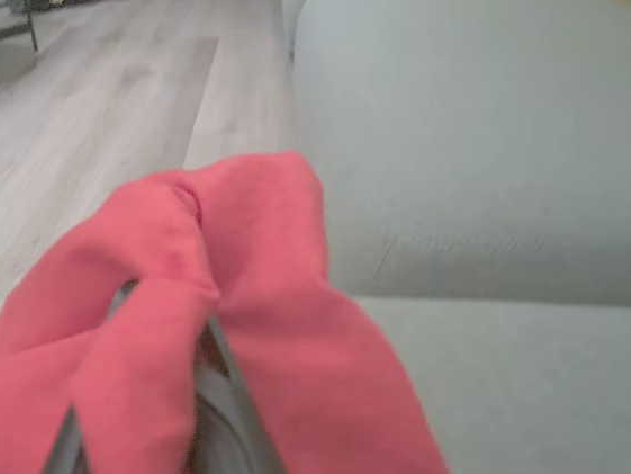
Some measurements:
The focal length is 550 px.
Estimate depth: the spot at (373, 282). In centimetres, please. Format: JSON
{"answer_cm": 53.5}
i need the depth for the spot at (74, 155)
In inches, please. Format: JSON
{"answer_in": 52.0}
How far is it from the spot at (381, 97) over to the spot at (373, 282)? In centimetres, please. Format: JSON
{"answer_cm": 29.0}
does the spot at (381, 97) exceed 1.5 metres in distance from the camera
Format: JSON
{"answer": false}
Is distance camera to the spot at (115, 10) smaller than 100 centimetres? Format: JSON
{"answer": false}
